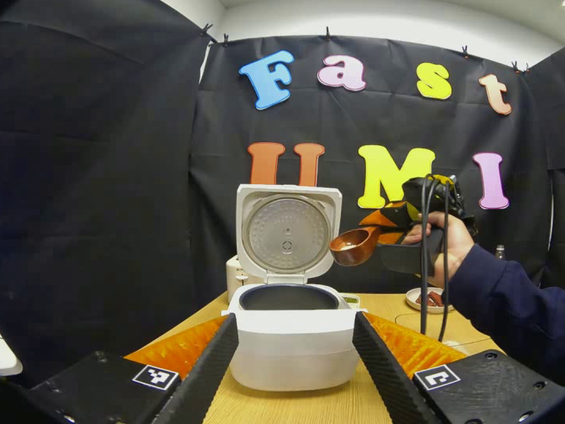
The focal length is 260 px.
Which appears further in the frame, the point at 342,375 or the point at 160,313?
the point at 160,313

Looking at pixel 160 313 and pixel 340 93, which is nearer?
pixel 160 313

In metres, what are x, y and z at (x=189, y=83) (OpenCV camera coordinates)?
(-0.418, -0.629, 0.915)

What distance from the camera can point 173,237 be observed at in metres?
0.931

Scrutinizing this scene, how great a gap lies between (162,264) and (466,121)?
1.438 m

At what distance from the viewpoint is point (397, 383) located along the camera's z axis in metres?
0.068

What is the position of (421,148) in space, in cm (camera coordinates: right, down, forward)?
(57.1, -30.1, 89.7)

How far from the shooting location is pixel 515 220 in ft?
2.438

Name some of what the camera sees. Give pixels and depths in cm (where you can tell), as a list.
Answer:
- rice cooker [292, 328]: 29.2 cm
- table [305, 415]

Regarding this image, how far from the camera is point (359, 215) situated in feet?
3.097

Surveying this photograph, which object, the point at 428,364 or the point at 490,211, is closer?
the point at 428,364

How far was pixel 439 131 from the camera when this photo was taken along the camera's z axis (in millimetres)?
876

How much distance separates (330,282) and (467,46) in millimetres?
1592

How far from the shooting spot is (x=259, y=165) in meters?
1.005

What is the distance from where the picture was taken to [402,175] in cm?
91.5

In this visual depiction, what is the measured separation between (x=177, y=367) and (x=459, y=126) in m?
1.215

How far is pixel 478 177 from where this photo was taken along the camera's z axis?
2.660ft

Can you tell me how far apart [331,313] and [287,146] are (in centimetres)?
81.8
